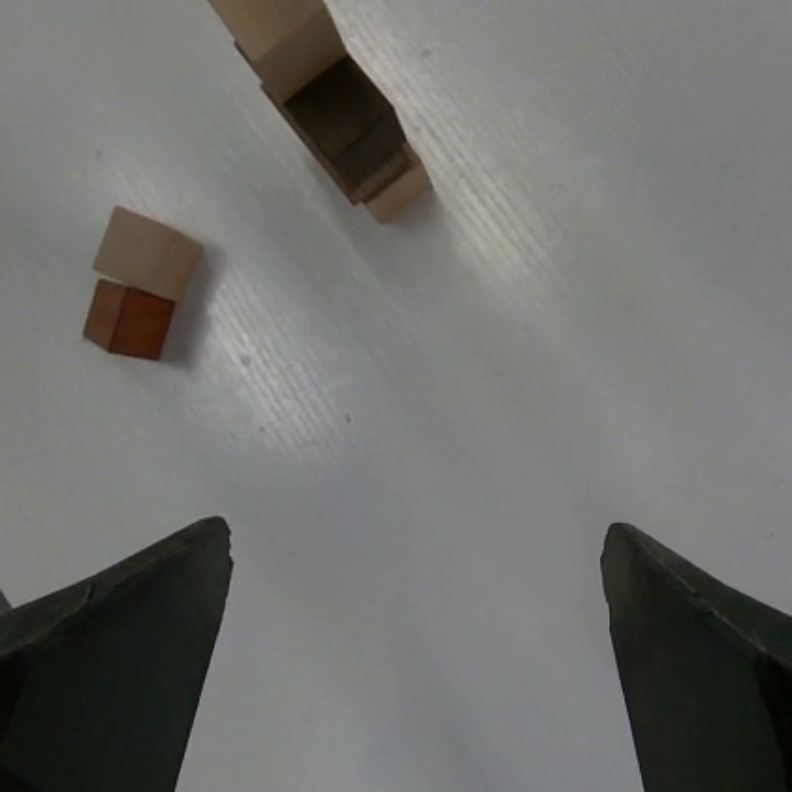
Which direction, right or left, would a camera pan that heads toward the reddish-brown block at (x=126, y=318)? left
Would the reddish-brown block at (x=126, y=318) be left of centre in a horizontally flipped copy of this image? no
